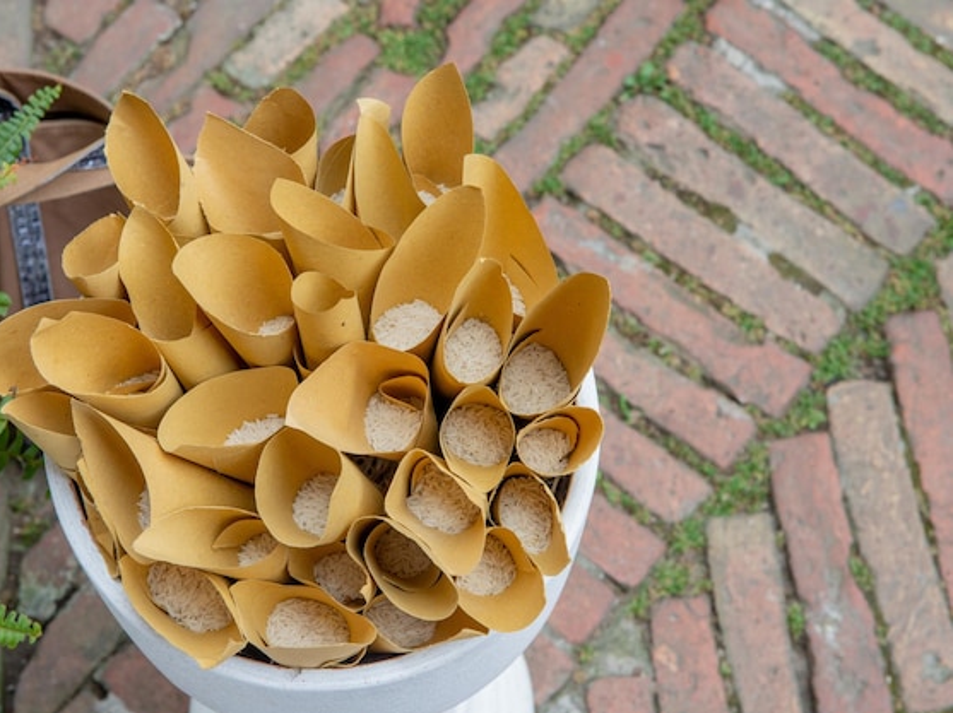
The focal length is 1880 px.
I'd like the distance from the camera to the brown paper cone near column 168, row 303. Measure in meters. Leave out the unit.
1.173

